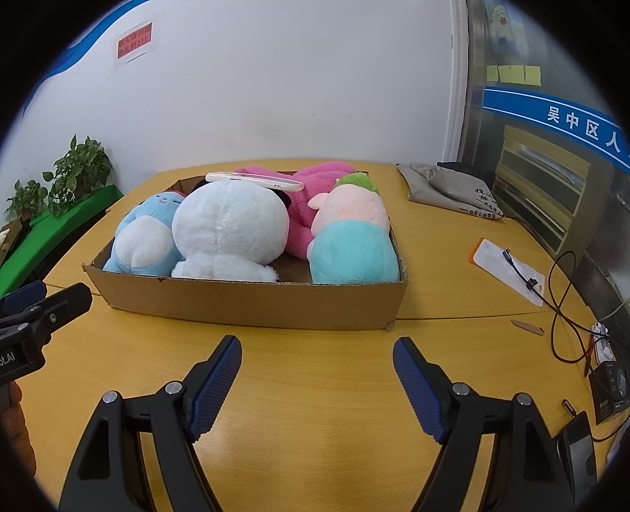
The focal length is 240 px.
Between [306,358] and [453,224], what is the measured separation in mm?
466

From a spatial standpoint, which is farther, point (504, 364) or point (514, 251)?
point (514, 251)

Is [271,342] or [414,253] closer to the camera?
[271,342]

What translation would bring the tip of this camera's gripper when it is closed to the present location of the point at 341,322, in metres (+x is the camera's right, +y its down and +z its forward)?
(0.028, 0.020, 0.141)

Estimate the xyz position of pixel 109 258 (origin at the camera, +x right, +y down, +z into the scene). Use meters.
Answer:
(-0.338, -0.022, 0.288)

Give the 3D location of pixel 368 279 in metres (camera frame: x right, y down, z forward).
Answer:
(0.051, 0.007, 0.232)

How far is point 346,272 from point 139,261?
277 millimetres

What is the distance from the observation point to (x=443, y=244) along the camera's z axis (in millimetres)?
432

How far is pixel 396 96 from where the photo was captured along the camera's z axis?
2.322 feet

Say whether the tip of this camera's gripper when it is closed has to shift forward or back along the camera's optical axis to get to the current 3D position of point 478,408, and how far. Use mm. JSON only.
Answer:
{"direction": "back", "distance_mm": 70}

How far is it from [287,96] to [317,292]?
0.853 metres

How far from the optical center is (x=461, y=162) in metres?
0.743

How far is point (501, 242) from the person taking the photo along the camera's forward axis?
0.453 meters

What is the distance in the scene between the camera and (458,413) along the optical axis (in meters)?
0.060

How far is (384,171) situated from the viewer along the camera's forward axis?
791mm

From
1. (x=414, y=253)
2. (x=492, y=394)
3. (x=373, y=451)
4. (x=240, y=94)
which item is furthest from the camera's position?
(x=240, y=94)

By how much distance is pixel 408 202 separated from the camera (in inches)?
22.75

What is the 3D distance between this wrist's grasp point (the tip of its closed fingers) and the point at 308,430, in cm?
12.6

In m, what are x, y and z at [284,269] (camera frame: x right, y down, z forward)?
(-0.048, -0.005, 0.360)

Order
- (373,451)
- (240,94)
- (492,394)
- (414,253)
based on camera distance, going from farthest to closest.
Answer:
(240,94) → (414,253) → (492,394) → (373,451)

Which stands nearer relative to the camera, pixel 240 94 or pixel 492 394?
pixel 492 394

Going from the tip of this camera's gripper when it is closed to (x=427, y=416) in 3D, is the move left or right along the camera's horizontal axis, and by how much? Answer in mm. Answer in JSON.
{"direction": "right", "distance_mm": 40}

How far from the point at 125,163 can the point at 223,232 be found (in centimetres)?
117.5

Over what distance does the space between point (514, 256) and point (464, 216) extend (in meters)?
0.177

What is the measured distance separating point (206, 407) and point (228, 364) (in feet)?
0.091

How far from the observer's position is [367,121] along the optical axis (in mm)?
791

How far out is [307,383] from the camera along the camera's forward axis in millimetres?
230
